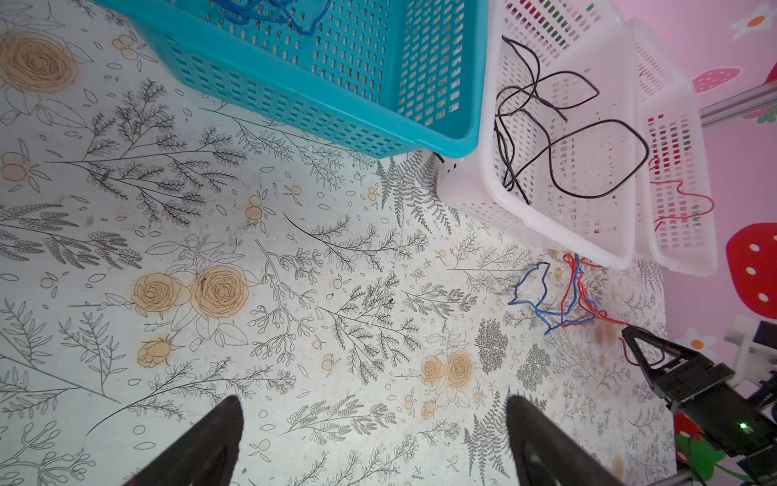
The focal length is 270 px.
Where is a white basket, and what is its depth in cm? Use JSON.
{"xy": [684, 247], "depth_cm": 48.8}
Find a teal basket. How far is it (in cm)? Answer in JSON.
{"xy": [376, 83], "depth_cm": 29.8}
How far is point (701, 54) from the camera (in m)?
0.52
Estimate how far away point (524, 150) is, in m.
0.40
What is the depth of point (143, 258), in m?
0.20
